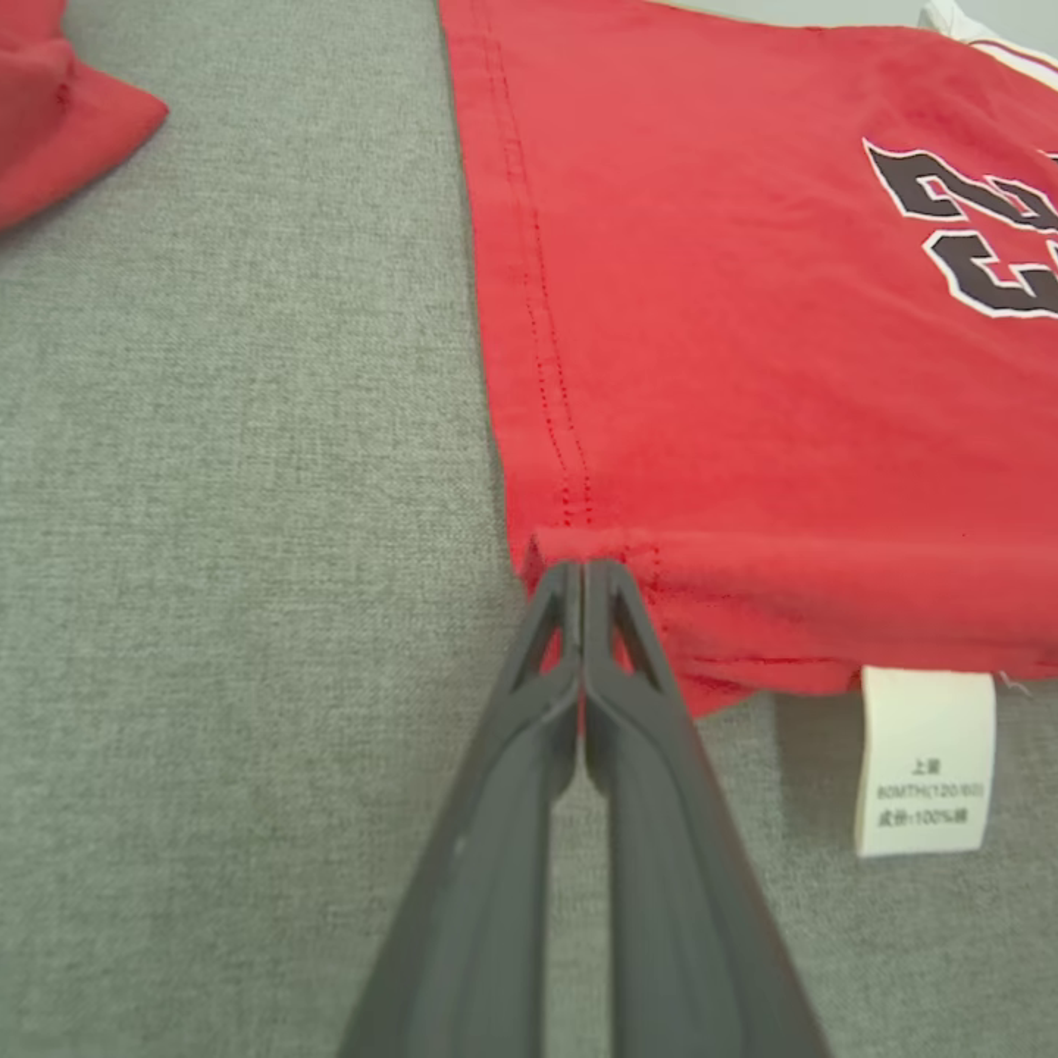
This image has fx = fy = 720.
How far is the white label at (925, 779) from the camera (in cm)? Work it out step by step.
Physical size: about 3.2 cm
Edge pixels: (921, 853), (931, 672)
Size in the image = sqrt((931 - 921)^2 + (853 - 672)^2) = 181 px
Depth = focal length * physical size / size in the image = 720 * 3.2 / 181 = 12.7 cm
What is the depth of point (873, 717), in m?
0.12
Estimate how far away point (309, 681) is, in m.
0.12
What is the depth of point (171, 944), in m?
0.10
